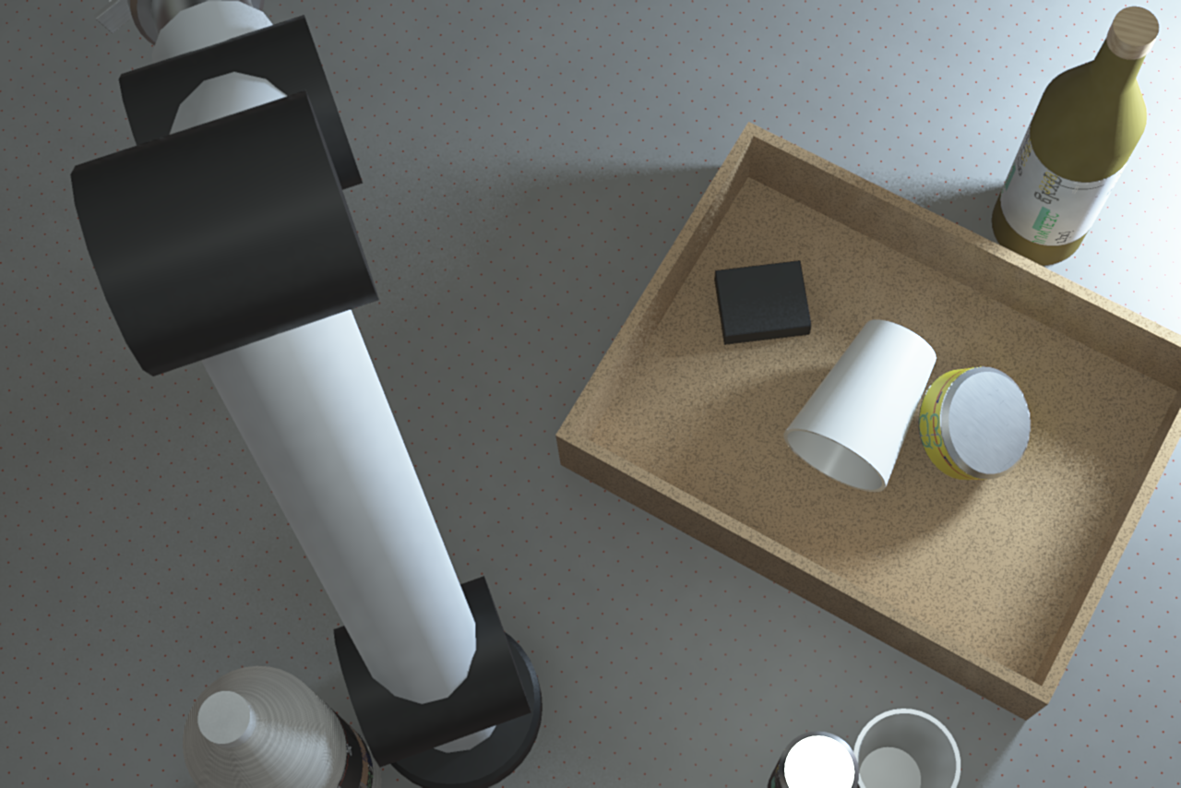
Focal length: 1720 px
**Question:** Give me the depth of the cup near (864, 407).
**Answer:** About 1.27m.

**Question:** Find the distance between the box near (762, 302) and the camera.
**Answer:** About 1.37m.

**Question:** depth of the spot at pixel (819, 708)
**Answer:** About 1.28m.

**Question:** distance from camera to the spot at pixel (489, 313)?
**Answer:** About 1.40m.

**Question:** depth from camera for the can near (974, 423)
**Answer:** About 1.29m.

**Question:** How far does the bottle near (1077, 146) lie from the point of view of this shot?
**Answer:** About 1.21m.

